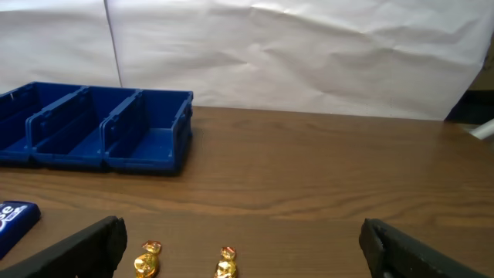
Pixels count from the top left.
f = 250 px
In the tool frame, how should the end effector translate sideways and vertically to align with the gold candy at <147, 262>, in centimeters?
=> left: 9.7, then down: 14.4
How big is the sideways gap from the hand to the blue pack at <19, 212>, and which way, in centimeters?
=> left: 24.8
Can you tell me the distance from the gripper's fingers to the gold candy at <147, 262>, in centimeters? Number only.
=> 19.2
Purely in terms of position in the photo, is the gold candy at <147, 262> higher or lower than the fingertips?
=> lower
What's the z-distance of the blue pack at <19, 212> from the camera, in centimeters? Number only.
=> 27.3
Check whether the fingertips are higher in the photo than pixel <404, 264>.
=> yes
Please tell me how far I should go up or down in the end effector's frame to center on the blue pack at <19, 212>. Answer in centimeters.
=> down: 12.4
